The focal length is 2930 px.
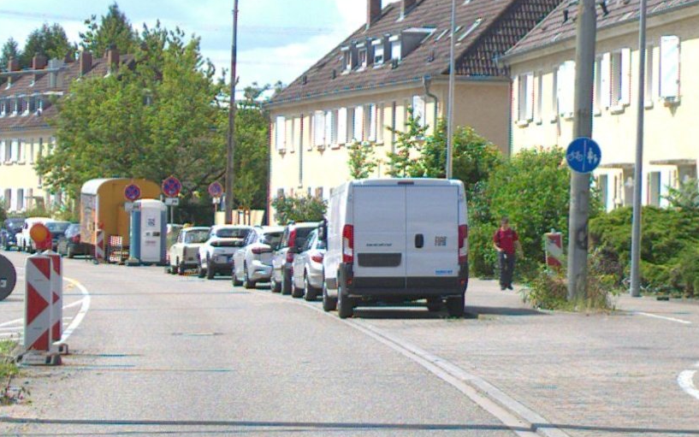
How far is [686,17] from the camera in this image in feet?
215

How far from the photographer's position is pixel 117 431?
71.9 ft

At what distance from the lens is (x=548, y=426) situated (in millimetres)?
21686

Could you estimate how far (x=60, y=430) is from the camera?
22.0 metres

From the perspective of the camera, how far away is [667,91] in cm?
6812

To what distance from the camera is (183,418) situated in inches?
907

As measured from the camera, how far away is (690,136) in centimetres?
6592
